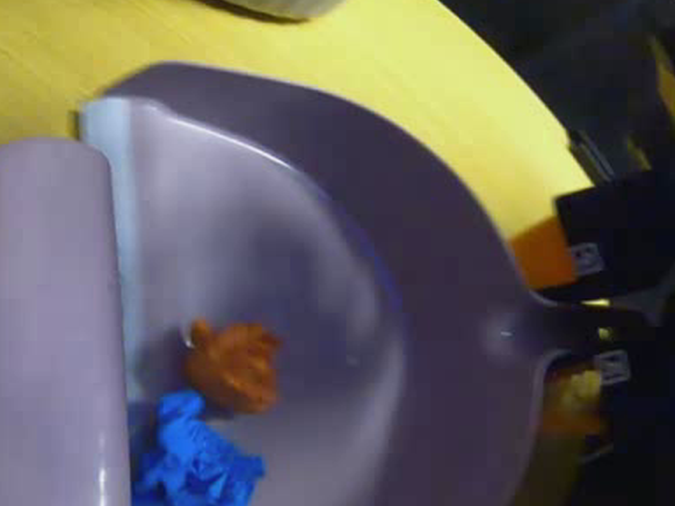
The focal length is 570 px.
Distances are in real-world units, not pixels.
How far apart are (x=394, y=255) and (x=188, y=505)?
14.7cm

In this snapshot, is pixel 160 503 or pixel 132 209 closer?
pixel 160 503

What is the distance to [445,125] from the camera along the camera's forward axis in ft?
1.100

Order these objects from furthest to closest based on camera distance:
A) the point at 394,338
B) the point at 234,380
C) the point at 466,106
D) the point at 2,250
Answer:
the point at 466,106
the point at 394,338
the point at 234,380
the point at 2,250

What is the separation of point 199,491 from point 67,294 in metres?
0.076

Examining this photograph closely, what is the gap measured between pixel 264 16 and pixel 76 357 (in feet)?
0.812

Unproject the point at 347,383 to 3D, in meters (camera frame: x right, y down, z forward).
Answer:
(0.005, 0.055, 0.214)

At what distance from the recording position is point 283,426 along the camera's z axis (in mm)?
190

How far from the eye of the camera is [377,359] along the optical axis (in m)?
0.228

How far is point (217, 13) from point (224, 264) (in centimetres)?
15.7

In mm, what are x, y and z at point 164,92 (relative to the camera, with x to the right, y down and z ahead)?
(-60, -70, 201)

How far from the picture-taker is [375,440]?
21.3 cm

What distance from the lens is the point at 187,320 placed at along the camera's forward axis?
177 mm

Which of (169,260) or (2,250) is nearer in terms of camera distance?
(2,250)

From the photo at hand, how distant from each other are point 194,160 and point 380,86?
0.500 feet

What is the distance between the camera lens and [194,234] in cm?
19.2

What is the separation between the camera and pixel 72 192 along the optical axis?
12.5 cm

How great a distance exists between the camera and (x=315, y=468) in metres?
0.191

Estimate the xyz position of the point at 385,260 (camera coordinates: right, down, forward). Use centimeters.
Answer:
(2.1, 0.3, 24.7)

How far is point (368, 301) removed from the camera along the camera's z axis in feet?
0.770

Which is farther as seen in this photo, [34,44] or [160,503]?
[34,44]

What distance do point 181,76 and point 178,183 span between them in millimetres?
48

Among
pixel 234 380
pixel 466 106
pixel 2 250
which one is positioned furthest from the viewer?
pixel 466 106
